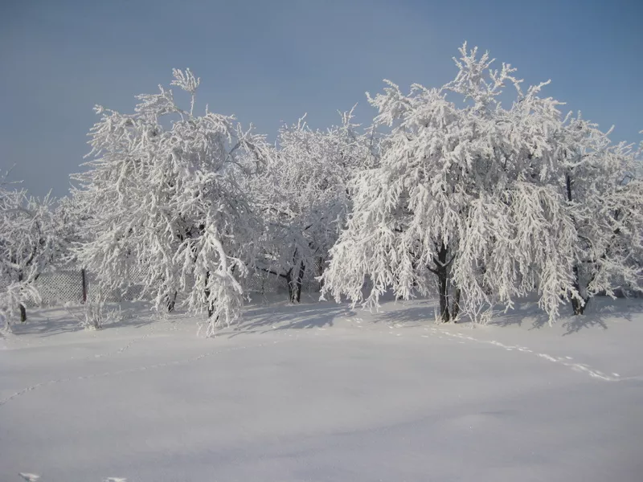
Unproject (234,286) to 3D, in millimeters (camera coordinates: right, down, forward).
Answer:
(-1944, 1012, 10844)

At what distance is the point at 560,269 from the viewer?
10836 millimetres

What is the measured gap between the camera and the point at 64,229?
18.2 meters

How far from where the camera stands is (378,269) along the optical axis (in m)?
11.0

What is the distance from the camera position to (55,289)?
2012 centimetres

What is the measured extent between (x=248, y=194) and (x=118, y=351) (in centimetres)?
782

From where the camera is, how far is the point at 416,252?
11734mm

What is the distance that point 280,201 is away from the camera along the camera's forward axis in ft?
66.6

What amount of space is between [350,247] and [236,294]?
291 centimetres

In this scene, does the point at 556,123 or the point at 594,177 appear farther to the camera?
the point at 594,177

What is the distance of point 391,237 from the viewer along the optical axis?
35.5 feet

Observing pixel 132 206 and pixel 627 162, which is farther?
pixel 627 162

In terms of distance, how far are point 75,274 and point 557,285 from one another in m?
18.4

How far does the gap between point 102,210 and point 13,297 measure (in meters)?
3.34

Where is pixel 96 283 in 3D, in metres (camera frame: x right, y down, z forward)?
(-9.51, 1.78, 20.52)

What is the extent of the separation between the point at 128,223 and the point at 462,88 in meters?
8.73

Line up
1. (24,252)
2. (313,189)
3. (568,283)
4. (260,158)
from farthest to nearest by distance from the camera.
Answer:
1. (313,189)
2. (24,252)
3. (260,158)
4. (568,283)

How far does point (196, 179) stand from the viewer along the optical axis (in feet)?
37.1

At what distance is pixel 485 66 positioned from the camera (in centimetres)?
1145

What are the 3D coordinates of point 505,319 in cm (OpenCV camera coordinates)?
(477, 204, 1264)

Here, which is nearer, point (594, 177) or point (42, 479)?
point (42, 479)

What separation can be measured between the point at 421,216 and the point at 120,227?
723 centimetres

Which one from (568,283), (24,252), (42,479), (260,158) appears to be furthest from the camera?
(24,252)
